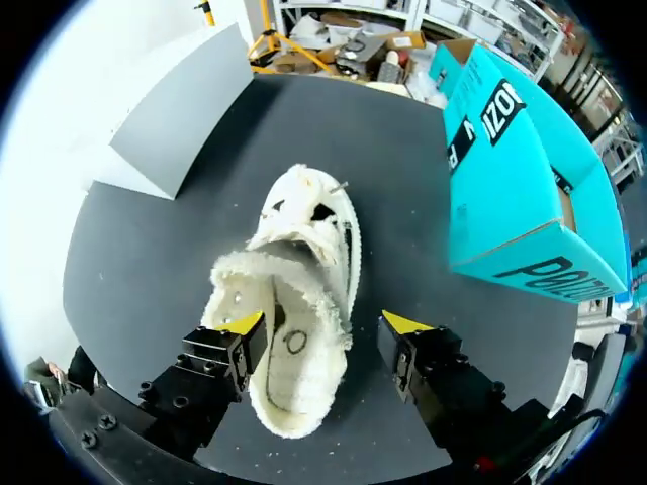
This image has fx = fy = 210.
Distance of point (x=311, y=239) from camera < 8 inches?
yes
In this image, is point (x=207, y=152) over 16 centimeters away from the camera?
yes
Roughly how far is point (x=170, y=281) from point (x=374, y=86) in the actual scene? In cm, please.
approx. 144.7 centimeters
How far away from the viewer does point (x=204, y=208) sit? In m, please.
approx. 0.246 meters
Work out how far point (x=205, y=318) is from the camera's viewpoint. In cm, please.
approx. 11.2 centimeters
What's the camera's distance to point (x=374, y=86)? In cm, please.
approx. 108.9 centimeters
